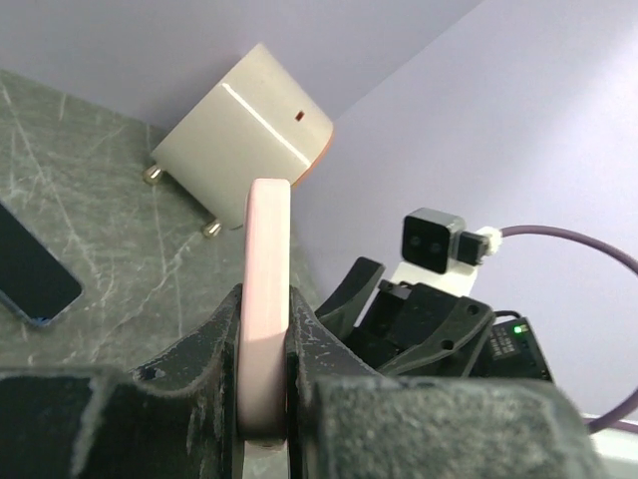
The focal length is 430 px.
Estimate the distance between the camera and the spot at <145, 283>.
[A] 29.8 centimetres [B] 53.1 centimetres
B
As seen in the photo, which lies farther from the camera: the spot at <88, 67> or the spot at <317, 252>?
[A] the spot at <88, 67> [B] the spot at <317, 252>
B
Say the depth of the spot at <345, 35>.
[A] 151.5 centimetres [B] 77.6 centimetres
B
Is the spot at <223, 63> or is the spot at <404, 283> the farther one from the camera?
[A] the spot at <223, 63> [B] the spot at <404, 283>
A
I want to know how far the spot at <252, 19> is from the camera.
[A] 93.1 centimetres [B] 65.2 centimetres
B
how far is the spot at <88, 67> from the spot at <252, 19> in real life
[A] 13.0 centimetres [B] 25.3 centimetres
B
